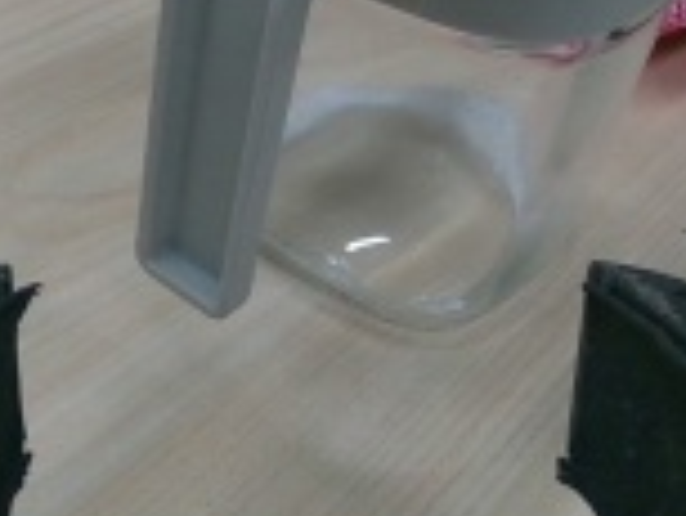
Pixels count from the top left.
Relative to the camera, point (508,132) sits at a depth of 26.0 cm.
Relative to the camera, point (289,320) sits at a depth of 19.7 cm.
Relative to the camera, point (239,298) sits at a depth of 16.2 cm.
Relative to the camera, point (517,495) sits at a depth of 17.6 cm.
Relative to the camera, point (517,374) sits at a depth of 19.7 cm.
